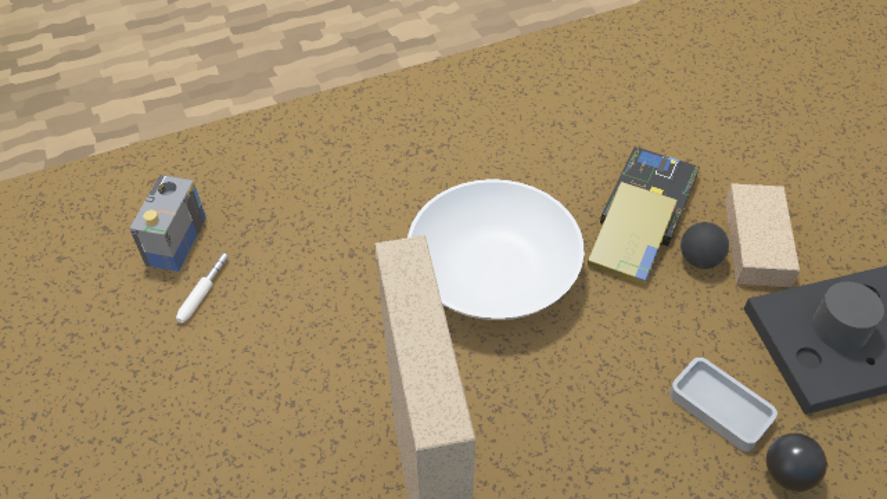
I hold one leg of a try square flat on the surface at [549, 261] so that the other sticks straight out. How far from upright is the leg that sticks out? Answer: 35°.
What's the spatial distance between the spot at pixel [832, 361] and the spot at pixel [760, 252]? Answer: 10.4 cm.
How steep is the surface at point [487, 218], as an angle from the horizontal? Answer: 38°.
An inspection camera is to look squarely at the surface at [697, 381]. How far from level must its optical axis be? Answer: 90°.
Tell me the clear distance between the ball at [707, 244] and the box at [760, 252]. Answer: 0.8 cm.
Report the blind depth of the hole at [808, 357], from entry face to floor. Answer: 0.5 cm.
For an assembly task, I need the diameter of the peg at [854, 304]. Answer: 4.2 cm.
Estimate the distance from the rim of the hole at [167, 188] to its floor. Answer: 0.9 cm.
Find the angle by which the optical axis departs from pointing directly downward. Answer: 38°.
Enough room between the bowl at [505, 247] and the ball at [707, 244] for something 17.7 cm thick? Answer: No.
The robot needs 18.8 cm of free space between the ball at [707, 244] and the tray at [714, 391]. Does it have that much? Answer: No.
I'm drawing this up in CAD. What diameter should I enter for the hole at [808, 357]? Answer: 1.9 cm.
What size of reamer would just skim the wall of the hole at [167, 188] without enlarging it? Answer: 1.5 cm.
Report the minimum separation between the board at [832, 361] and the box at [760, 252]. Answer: 0.8 cm.
